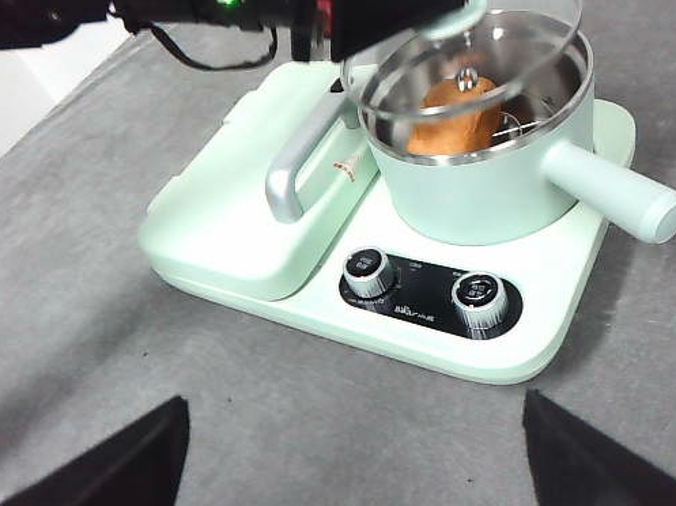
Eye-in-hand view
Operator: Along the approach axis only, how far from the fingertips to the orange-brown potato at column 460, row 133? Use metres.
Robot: 0.295m
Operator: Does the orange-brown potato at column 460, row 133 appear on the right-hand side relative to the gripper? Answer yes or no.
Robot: yes
